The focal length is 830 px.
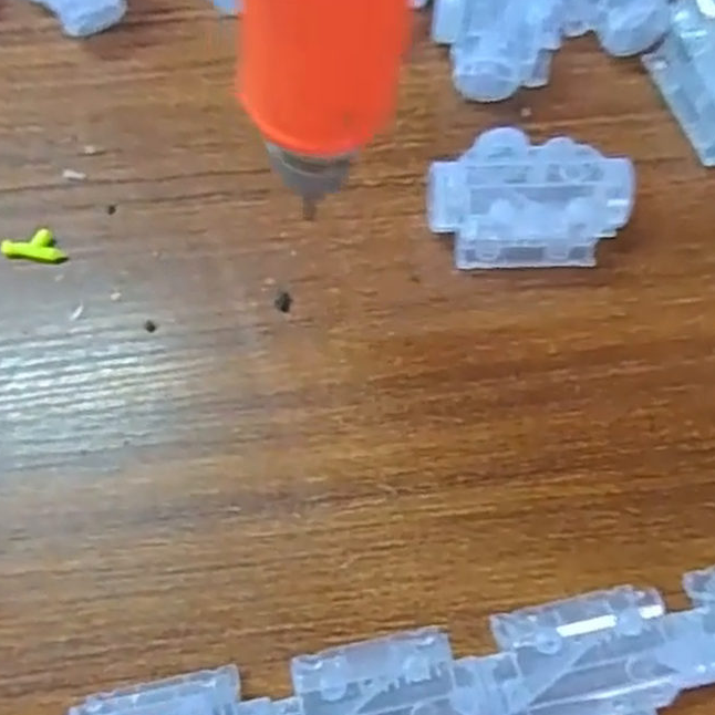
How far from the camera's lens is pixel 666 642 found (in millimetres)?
262

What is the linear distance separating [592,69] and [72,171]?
205 mm

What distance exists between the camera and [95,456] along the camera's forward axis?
0.958ft

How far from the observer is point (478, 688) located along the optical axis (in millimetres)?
253

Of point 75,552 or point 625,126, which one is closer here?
point 75,552

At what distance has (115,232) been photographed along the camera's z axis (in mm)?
316

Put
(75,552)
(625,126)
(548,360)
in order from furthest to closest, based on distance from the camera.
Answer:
1. (625,126)
2. (548,360)
3. (75,552)

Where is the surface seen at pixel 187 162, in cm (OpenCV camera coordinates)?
(-6.6, -7.2, 33.1)

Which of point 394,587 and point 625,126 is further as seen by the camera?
point 625,126

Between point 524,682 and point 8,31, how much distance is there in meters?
0.31

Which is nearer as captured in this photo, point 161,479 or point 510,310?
point 161,479

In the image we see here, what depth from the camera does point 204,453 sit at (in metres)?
0.29

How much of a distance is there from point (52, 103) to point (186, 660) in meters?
0.21

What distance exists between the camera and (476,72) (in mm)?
333

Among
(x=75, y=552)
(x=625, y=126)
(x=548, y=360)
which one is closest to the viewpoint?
(x=75, y=552)

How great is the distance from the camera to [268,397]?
0.30 m

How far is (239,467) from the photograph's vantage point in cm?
29.4

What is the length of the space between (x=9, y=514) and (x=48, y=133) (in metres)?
0.14

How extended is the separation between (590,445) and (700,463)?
0.132 ft

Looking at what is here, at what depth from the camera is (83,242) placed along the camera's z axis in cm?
31.3

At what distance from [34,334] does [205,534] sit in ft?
0.32

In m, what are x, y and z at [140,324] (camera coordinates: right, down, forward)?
(-0.080, -0.010, 0.307)

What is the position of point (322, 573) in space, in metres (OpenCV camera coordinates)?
(-0.013, 0.077, 0.286)
